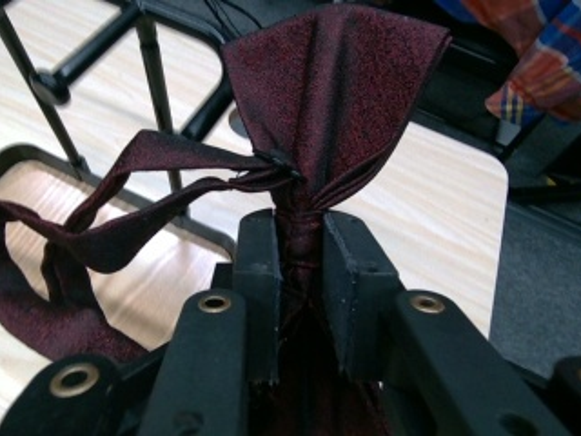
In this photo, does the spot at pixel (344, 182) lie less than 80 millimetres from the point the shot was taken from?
No
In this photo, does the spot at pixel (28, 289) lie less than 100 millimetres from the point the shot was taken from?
No
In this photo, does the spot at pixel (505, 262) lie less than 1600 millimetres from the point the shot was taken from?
Yes
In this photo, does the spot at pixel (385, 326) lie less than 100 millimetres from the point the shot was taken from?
Yes
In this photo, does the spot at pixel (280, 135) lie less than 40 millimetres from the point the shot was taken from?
No
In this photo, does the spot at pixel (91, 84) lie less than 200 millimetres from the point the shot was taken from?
No
